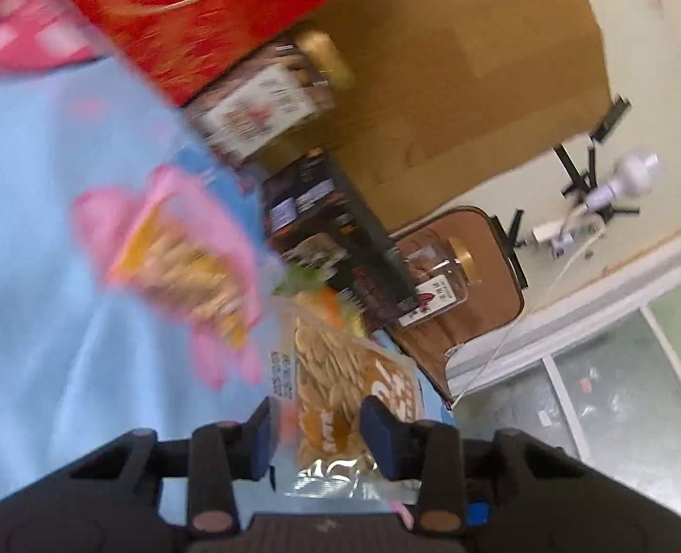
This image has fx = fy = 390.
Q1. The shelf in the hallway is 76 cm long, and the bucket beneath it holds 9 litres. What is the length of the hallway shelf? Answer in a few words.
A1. 76 cm

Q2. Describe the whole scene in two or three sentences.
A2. A black gripper is at the bottom of a tilted, slightly blurry view, with a packet of seeds or nuts between its fingers. Behind it is a light blue cloth with pink patterns, along with snack packets, jars, a black box and something red. Brown cardboard, a pale wall with a white bulb, and a window fill the rest of the view.

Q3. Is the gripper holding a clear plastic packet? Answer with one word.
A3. Yes

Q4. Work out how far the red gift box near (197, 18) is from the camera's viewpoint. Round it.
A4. About 26 centimetres.

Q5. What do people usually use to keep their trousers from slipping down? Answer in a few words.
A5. A belt

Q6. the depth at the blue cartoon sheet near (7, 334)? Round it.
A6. About 10 centimetres.

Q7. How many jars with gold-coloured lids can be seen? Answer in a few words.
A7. Two jars

